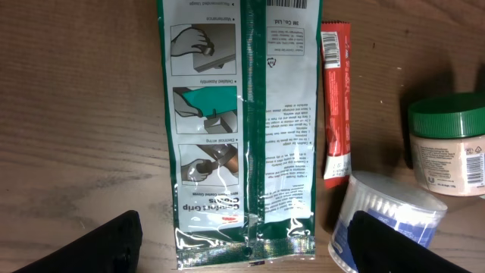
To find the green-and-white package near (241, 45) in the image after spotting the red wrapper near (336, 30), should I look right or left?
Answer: Left.
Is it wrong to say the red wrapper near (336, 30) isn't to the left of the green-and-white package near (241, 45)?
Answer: No.
